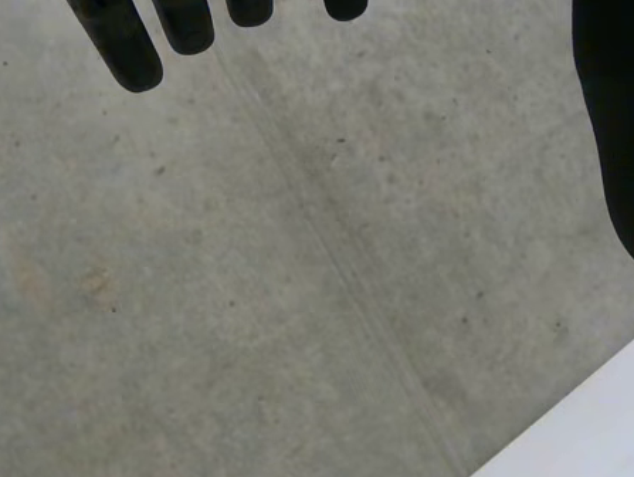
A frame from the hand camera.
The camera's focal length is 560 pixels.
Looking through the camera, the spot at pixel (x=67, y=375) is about 590 millimeters away.
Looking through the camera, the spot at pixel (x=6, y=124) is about 611 millimeters away.
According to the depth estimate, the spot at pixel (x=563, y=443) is 608 millimeters from the camera.
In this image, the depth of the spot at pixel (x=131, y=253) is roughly 620 millimeters.
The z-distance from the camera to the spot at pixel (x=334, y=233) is 674 millimeters.
